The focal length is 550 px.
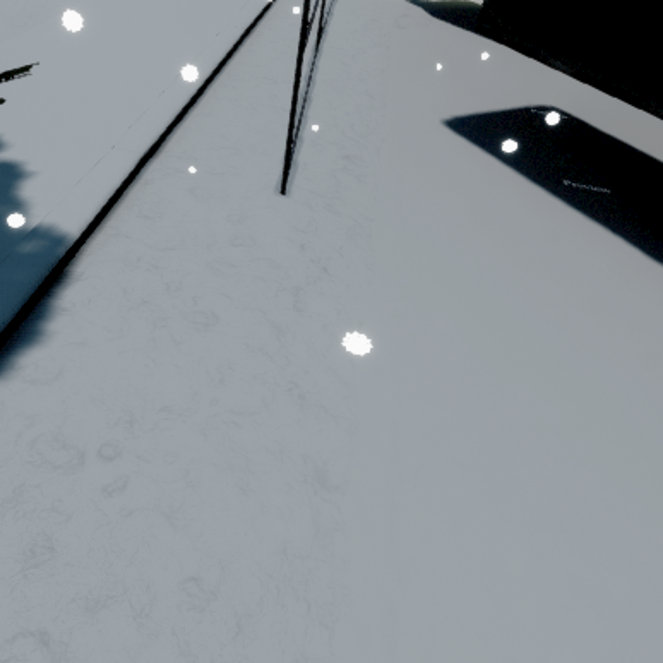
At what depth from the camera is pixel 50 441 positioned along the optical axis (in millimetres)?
3331

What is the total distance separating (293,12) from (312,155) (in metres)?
5.24

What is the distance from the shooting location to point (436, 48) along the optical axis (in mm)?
11101

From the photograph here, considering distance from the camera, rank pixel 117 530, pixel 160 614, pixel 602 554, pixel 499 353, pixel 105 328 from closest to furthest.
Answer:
pixel 160 614 < pixel 117 530 < pixel 602 554 < pixel 105 328 < pixel 499 353

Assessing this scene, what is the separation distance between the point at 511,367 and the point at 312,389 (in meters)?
1.78

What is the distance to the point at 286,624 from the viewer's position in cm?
292

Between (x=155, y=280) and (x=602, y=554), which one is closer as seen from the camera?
(x=602, y=554)

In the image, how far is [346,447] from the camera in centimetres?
382

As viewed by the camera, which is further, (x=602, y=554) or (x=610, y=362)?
(x=610, y=362)

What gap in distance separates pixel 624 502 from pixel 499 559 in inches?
43.4

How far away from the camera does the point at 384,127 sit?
782 cm

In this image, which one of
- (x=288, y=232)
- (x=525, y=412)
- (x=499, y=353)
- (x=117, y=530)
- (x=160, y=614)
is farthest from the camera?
(x=288, y=232)

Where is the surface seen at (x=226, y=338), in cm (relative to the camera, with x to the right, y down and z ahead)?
(-81, 4, 419)

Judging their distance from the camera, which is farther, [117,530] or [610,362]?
[610,362]

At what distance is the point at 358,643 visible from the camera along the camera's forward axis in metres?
3.01

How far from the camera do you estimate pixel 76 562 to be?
2886 millimetres

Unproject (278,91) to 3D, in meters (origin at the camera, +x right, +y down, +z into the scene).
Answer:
(-0.79, -3.55, 7.86)

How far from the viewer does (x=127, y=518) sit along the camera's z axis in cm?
310

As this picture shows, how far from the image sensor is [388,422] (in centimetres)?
406

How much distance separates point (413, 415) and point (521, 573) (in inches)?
47.5

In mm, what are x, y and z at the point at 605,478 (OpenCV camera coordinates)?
(1927, 1027, 4043)

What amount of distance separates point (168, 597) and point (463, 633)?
5.25 ft

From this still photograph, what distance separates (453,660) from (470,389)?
1940 millimetres
